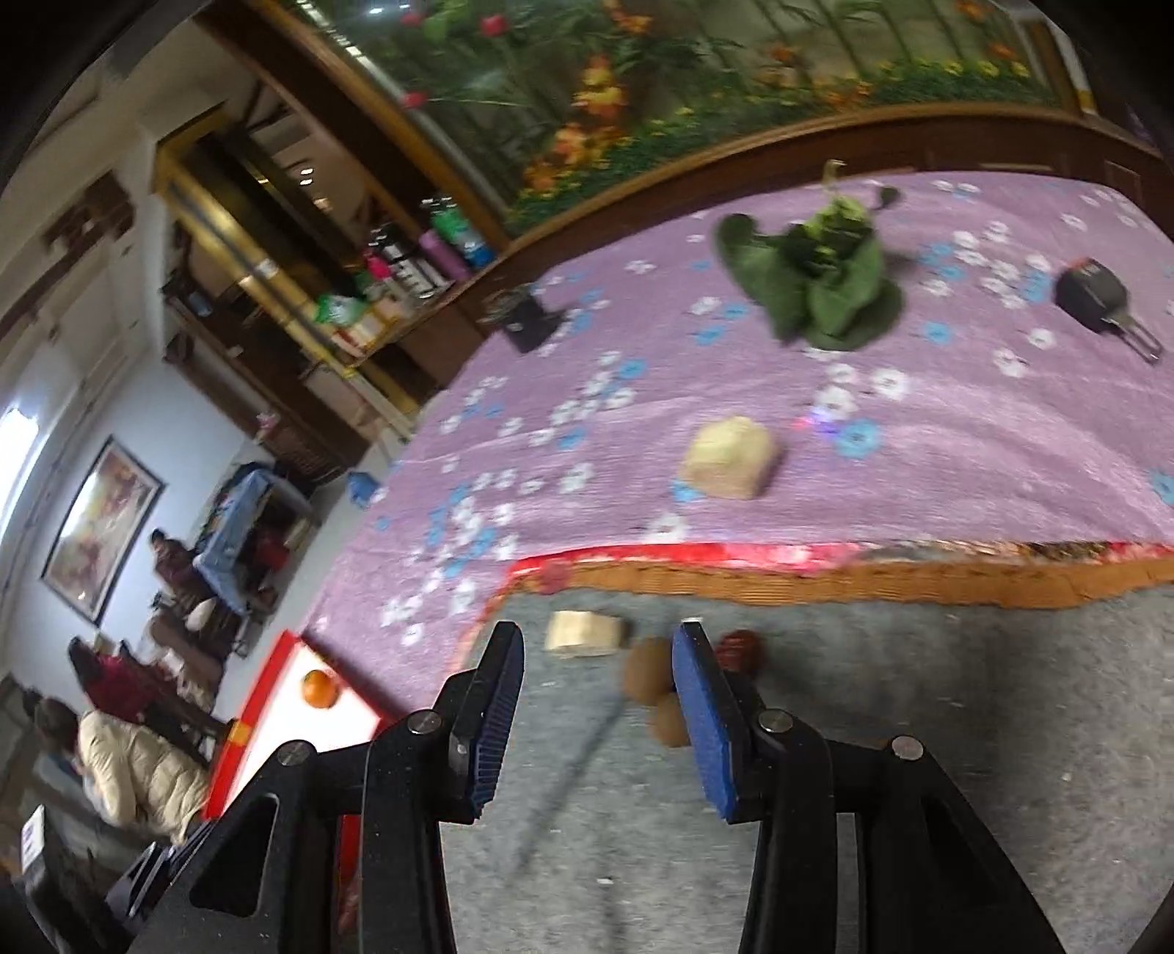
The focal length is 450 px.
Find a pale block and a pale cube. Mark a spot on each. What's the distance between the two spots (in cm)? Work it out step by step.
Pale block: at (588, 635), depth ~ 17.9 cm
Pale cube: at (731, 459), depth ~ 19.2 cm
Difference in the image plane ~ 9.7 cm
Depth difference = 19.2 - 17.9 = 1.3 cm
Straight-line distance = sqrt(difference in the image plane**2 + depth difference**2) = sqrt(9.7**2 + 1.3**2) = 9.8 cm
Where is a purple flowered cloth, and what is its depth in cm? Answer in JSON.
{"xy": [588, 412], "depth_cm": 33.6}
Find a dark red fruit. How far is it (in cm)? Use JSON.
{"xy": [742, 650], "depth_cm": 15.0}
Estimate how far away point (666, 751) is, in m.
0.156
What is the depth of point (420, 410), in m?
2.133
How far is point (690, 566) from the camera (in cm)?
19.2
